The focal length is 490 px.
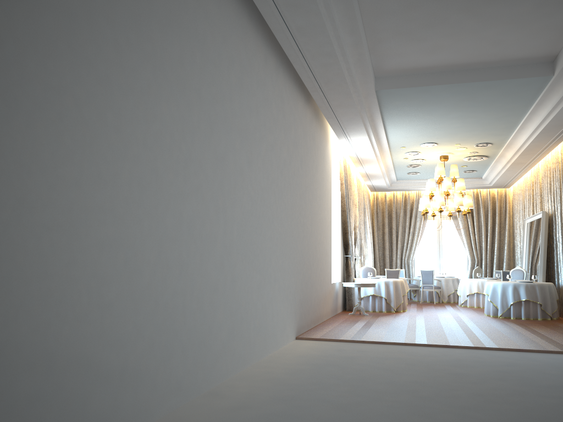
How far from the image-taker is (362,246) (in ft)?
50.7

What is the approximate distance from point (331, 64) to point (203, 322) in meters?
4.31

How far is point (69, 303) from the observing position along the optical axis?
2.78 m

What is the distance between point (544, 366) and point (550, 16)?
4.61 meters

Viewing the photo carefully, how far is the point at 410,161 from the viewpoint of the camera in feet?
48.1

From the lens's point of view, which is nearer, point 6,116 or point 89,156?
point 6,116

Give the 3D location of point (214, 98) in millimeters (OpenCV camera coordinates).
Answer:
(-666, -1127, 4862)

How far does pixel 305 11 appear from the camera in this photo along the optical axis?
563 centimetres

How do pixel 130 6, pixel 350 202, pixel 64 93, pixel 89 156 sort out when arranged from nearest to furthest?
pixel 64 93 < pixel 89 156 < pixel 130 6 < pixel 350 202

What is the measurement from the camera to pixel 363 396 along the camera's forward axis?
14.5 feet

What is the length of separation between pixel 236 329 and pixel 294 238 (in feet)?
9.38

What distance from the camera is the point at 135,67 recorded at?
3490 millimetres

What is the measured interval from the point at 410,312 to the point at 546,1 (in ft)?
27.2

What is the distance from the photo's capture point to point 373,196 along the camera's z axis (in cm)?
1899

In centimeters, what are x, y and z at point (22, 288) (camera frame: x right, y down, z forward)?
(-131, 39, 246)

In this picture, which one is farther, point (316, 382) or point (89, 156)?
point (316, 382)

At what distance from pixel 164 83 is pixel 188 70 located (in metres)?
0.48

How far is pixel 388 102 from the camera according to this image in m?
9.44

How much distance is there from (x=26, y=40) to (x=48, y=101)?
319mm

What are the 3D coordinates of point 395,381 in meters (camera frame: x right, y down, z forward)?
(1.18, 1.77, 5.05)

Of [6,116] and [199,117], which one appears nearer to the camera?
[6,116]

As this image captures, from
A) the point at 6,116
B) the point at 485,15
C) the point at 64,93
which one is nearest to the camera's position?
the point at 6,116

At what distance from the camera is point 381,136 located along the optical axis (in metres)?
11.7
